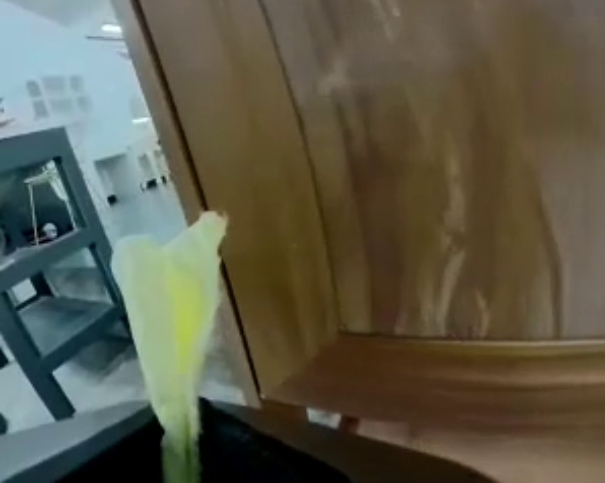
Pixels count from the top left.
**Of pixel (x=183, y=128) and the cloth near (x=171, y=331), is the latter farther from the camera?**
no

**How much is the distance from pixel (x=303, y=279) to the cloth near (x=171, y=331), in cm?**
Looks like 7.8 centimeters.

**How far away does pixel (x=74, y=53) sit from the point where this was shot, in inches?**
That's 112.2 inches.

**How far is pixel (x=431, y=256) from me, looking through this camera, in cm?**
Pixel (x=431, y=256) sits about 12.6 centimeters away.

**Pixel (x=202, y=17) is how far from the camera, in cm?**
Approximately 10.6 centimeters.

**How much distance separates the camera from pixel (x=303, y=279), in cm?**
Close to 14.4 centimeters.

